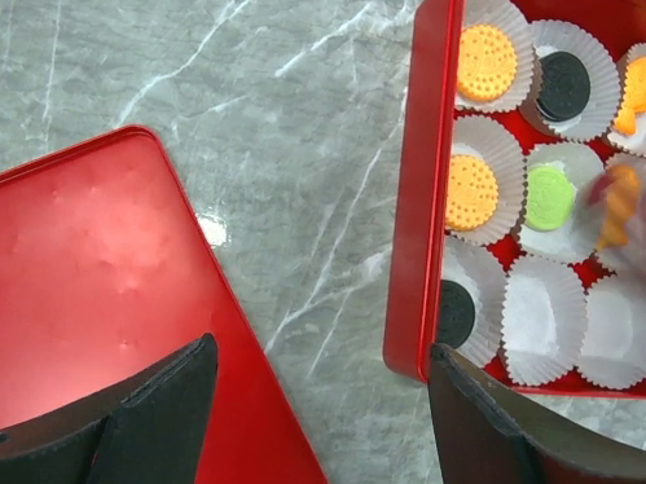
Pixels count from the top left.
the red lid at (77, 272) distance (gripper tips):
190 millimeters
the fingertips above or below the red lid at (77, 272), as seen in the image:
below
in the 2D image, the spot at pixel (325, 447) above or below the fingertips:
below
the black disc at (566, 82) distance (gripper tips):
298 millimeters
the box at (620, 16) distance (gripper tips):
325 millimeters
